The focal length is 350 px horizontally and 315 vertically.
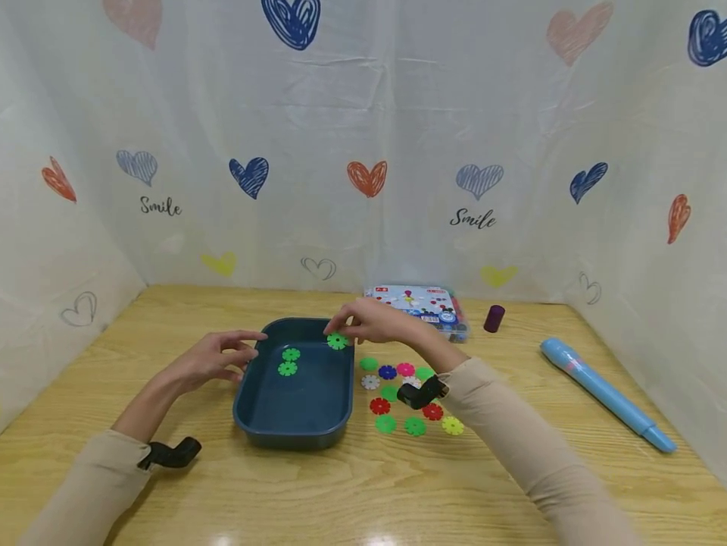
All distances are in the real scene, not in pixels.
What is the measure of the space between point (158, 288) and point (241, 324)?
9.60 inches

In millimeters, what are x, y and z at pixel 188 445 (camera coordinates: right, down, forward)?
(-224, 245, 445)

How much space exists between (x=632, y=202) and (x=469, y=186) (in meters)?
0.288

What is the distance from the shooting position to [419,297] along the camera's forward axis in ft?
2.504

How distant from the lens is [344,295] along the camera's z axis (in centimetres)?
82.9

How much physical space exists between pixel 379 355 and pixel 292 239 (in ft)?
1.024

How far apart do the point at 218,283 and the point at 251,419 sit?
0.415 meters

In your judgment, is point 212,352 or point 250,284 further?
point 250,284

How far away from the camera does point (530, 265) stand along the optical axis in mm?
767

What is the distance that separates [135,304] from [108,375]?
0.218m

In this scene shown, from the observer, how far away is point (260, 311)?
2.511 ft

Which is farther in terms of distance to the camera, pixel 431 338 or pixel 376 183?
pixel 376 183

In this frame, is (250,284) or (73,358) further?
(250,284)

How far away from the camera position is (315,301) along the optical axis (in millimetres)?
800

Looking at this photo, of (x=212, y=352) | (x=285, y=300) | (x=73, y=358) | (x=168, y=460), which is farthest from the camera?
(x=285, y=300)

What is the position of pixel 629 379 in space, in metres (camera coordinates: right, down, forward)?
(0.485, 0.214, 0.647)

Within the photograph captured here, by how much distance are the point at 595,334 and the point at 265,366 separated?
678 millimetres

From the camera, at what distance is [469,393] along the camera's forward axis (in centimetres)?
39.8

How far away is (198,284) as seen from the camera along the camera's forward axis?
0.829 meters

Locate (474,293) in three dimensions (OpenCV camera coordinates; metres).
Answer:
(0.258, 0.053, 0.820)

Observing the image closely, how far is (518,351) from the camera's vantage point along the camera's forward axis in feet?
2.292

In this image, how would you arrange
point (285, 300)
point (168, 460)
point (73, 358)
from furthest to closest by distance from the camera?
point (285, 300), point (73, 358), point (168, 460)

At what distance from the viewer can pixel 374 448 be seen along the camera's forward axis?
1.640 ft
